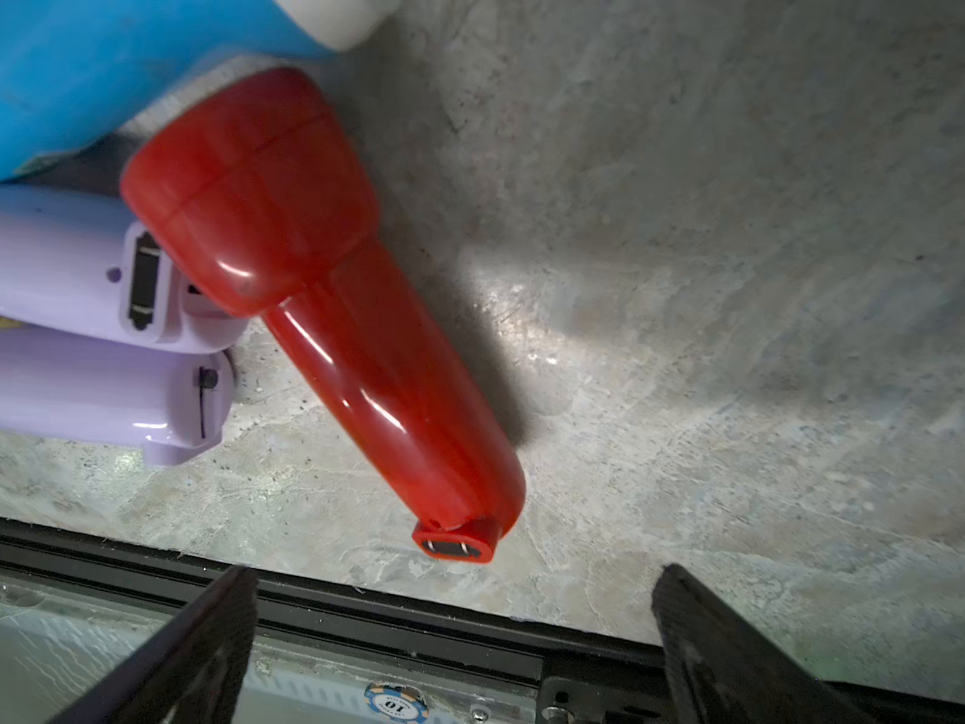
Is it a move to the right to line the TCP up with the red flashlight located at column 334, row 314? no
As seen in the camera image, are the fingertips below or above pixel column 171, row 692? above
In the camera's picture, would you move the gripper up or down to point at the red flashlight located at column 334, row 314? up
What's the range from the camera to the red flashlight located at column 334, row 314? 3.6 in
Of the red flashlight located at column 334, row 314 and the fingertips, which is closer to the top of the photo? the red flashlight located at column 334, row 314
